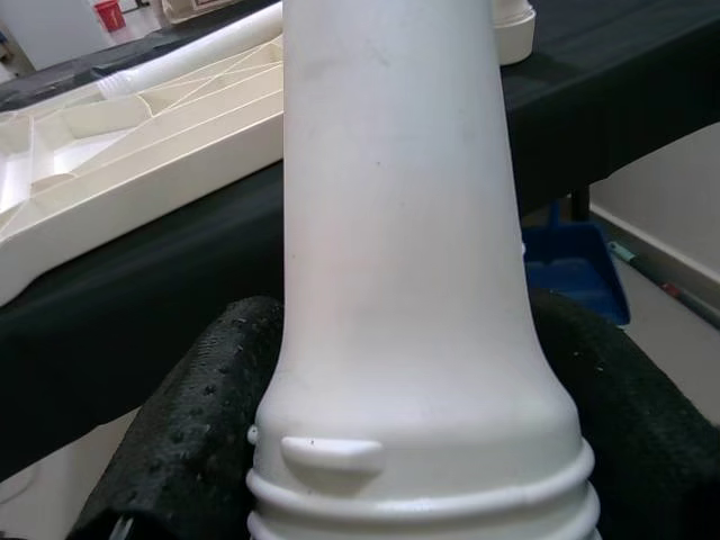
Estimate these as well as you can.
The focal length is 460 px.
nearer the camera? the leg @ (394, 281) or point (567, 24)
The leg @ (394, 281)

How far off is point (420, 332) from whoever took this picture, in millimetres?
60 mm

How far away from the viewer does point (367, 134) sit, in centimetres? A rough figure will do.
6 cm

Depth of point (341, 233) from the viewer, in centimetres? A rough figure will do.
6 cm

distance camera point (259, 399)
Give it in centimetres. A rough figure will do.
7 cm

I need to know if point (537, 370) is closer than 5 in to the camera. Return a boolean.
True

